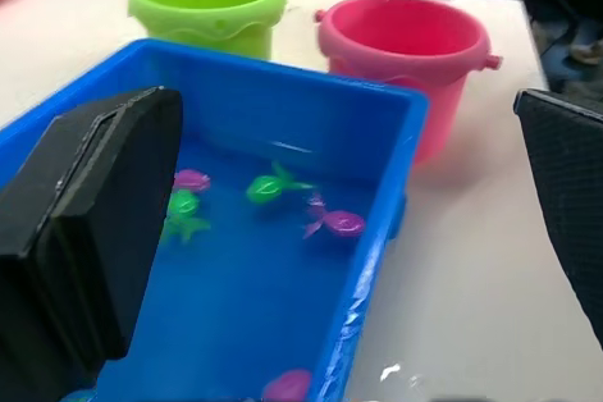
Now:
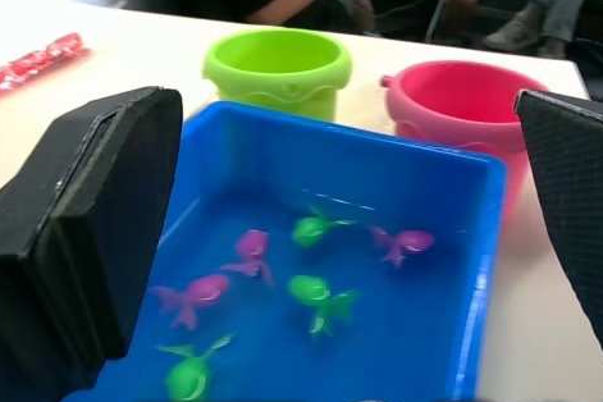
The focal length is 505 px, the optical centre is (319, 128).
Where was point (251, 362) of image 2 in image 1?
[171, 298]
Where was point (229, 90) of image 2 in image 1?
[154, 27]
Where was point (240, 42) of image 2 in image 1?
out of view
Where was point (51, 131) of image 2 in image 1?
on the gripper
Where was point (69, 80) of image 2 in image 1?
out of view
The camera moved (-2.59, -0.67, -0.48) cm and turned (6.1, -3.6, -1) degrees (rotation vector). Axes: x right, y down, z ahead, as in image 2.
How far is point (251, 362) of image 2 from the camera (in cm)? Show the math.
In image 1: (171, 298)
Lens distortion: small
With the camera's turn undone = (171, 298) rotated by (-6.1, 3.6, 1) degrees = (196, 354)
Disparity in x = 196 − 251 = -55 px
Pixels from centre = 196 − 319 = -123 px
Depth = (focal length × move right − pixels from centre × move ahead) / disparity = (505 × (-2.59) − (-123) × (-0.48)) / (-55) = (-1307.95 − 59.04) / (-55) = -1366.99 / (-55) = 24.9 cm
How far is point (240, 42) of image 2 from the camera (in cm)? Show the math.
In image 1: out of view, so can't triangulate
Depth by eye ≈ 43.2 cm
